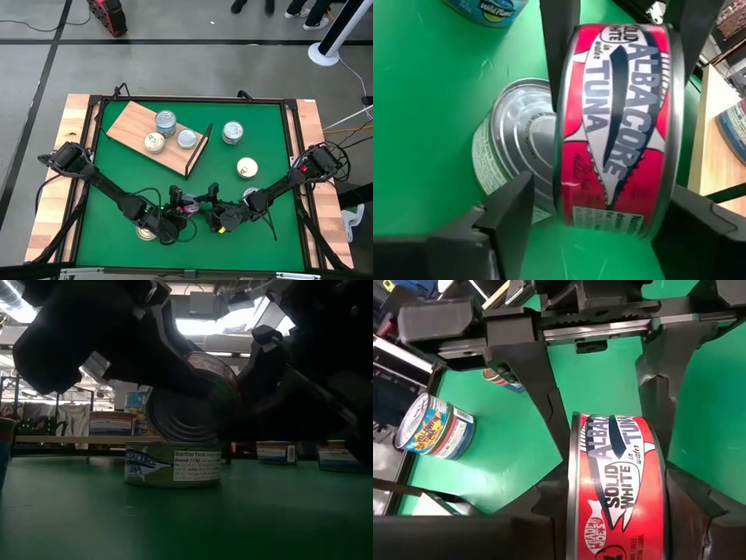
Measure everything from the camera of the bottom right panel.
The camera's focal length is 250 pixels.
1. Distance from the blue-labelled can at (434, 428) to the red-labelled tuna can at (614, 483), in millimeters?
346 millimeters.
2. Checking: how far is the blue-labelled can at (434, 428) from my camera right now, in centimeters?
34.4 centimeters.
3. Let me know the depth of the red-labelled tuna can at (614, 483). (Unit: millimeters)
82 millimeters.
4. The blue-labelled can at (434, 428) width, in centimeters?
10.6 centimeters.
